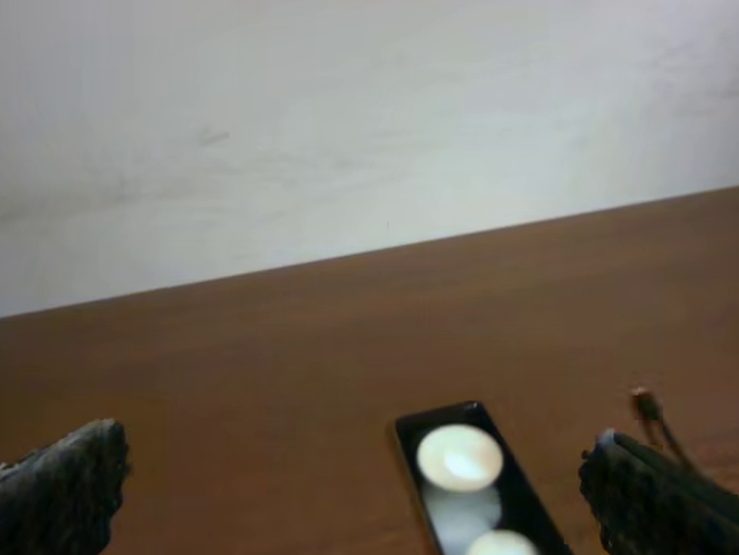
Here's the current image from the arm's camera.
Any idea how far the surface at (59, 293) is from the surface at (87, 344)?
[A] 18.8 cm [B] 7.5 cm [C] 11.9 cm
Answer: C
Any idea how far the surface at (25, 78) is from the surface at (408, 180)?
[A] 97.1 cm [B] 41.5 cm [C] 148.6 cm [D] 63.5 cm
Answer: B
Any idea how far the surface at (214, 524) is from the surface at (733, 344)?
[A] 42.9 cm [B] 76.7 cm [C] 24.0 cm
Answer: A
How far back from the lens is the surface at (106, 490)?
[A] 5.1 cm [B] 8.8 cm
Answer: B
